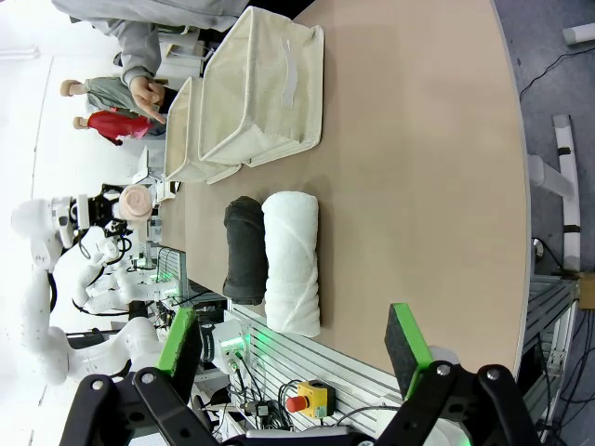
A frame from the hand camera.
The distance from the camera to point <46, 159> is 3802 mm.
Point <56, 124> has a depth from the camera of 3873 mm.
From the lens, point <500, 246> is about 275 mm away.
